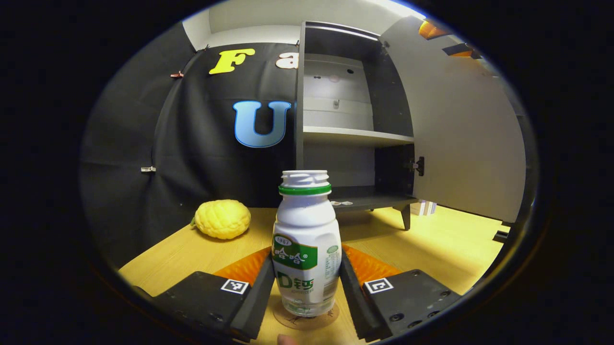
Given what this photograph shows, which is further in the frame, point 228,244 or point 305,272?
point 228,244

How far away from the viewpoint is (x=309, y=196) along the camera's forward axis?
0.104m

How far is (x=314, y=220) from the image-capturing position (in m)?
0.101

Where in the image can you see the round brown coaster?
(307, 320)

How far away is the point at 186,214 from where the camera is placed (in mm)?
638

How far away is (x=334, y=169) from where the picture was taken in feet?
1.995

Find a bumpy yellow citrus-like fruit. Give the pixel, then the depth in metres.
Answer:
(221, 219), 0.354 metres

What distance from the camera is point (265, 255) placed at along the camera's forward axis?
119 mm

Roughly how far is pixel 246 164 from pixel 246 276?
67.3cm

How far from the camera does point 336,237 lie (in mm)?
107

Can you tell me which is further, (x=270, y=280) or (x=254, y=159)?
(x=254, y=159)

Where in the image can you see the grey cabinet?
(352, 120)

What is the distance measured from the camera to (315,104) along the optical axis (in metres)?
0.596

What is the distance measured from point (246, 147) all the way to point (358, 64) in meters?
0.800

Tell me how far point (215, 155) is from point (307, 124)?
0.474 metres

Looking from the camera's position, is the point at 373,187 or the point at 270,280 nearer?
the point at 270,280

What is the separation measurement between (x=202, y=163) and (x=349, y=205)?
0.704 metres

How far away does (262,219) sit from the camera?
1.843ft

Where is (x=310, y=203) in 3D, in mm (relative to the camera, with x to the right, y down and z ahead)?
(3, 24, 106)

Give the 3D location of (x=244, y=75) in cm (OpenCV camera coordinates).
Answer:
(-36.0, -65.8, 67.3)
